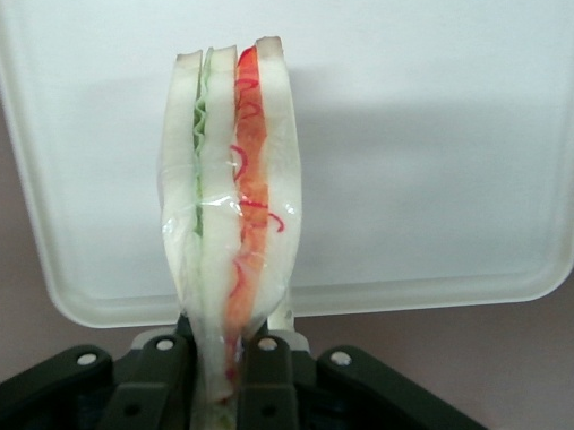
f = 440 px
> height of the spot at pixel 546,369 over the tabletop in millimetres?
0
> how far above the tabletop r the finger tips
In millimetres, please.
148
